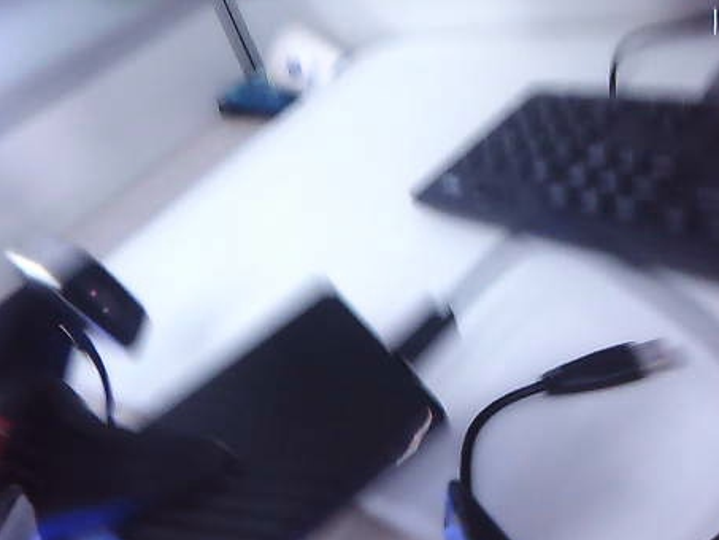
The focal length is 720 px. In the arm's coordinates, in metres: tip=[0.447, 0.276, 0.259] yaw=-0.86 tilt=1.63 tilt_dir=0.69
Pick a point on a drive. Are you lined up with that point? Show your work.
Drive: pixel (284, 418)
Going straight down, the gripper lands: below the picture
Gap right in the picture ≈ -0.038 m
Gap up in the picture ≈ 0.120 m
Picture right, in the arm's axes = (cos(yaw), sin(yaw)) = (cos(-0.86), sin(-0.86)) = (0.652, -0.758)
Picture up, in the arm's axes = (-sin(yaw), cos(yaw)) = (0.758, 0.652)
Move = gap right × picture right + gap up × picture up = -0.038 × (0.652, -0.758) + 0.120 × (0.758, 0.652) = (0.066, 0.107) m
New position = tip + move = (0.447, 0.276) + (0.066, 0.107) = (0.513, 0.383) m
Distance to move = √(0.066² + 0.107²) = 0.126 m
Lined up (within 0.02 m)? 0.126 ≥ 0.02, so no
